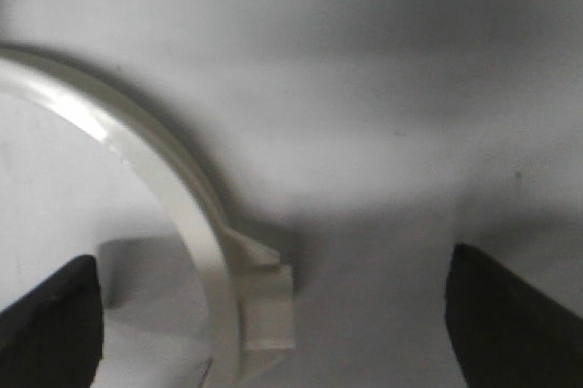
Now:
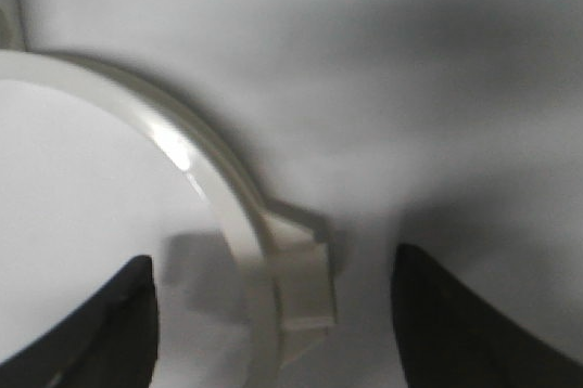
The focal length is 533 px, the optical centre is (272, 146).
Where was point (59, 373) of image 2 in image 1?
on the gripper
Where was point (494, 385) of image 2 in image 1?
on the gripper
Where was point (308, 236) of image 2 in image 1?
moved
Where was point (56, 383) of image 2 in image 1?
on the gripper
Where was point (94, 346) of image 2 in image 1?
on the gripper
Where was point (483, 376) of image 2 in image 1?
on the gripper
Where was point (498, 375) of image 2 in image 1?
on the gripper
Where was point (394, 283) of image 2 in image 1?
on the gripper
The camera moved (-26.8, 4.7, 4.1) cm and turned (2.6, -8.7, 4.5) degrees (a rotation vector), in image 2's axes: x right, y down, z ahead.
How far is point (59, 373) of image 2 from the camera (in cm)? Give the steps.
Match in image 1: it moves with the camera, so can't triangulate
Depth ≈ 7.1 cm
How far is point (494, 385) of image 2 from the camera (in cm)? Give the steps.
Match in image 1: it moves with the camera, so can't triangulate
Depth ≈ 6.8 cm
